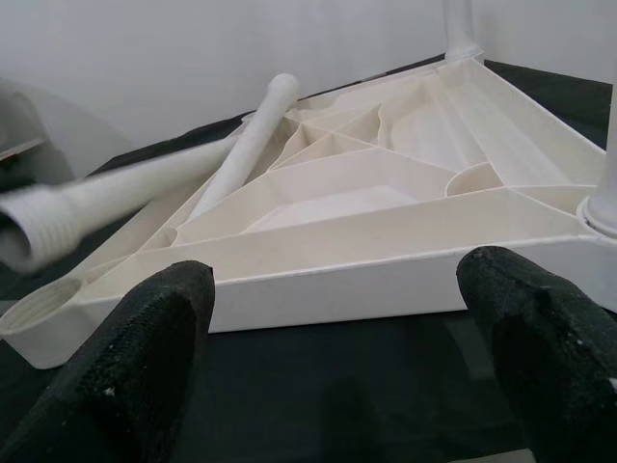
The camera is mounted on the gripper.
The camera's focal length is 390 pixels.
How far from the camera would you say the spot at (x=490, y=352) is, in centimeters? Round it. approximately 9 cm
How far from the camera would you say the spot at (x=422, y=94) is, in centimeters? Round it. approximately 48 cm
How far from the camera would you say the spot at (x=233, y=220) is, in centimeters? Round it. approximately 32 cm
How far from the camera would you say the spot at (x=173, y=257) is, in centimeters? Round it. approximately 25 cm
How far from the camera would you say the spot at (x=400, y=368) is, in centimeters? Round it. approximately 17 cm
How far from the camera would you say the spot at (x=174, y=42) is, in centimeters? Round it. approximately 82 cm
